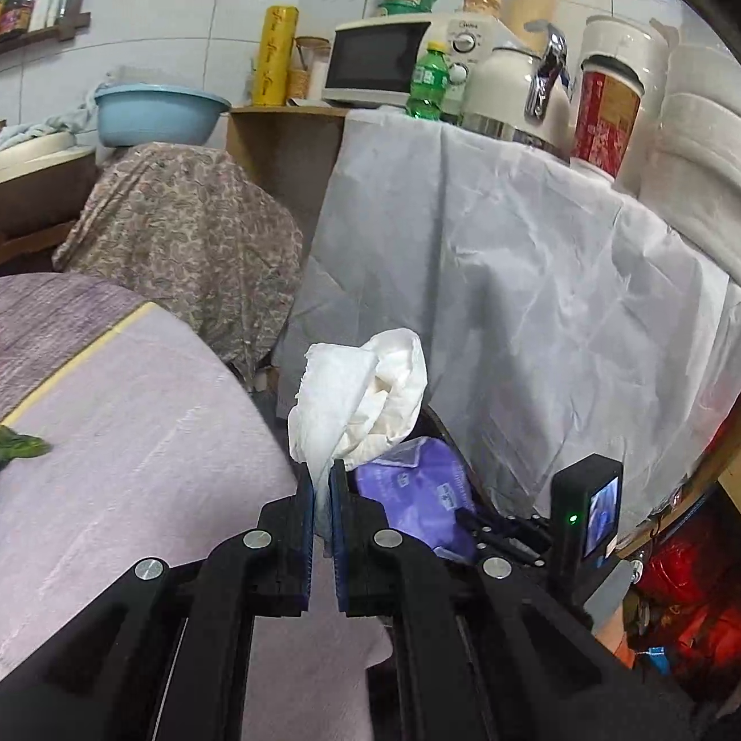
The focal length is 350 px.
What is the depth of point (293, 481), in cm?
18.9
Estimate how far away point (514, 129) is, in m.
0.318
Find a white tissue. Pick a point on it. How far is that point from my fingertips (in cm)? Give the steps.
Where the fingertips would meet: at (319, 477), depth ≈ 13.1 cm
White tissue: at (361, 397), depth ≈ 12.6 cm
Ahead = object depth - fingertip depth = 12.6 - 13.1 = -0.5 cm
Right of the fingertips ≈ 1.5 cm
Down from the fingertips ≈ -3.0 cm
Straight-line distance = √(ahead² + right² + down²) = √((-0.5)² + 1.5² + (-3.0)²) = 3.4 cm
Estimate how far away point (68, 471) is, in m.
0.159
